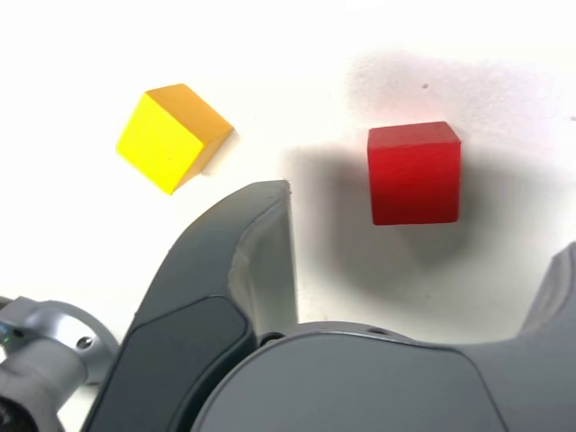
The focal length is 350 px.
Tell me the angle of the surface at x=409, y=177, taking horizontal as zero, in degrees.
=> 1
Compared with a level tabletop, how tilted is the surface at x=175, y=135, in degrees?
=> 1
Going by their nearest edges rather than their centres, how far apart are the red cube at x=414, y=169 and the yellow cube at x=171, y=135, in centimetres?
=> 7.8
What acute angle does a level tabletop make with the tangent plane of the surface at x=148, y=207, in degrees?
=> 0
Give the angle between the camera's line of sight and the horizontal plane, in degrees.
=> 60
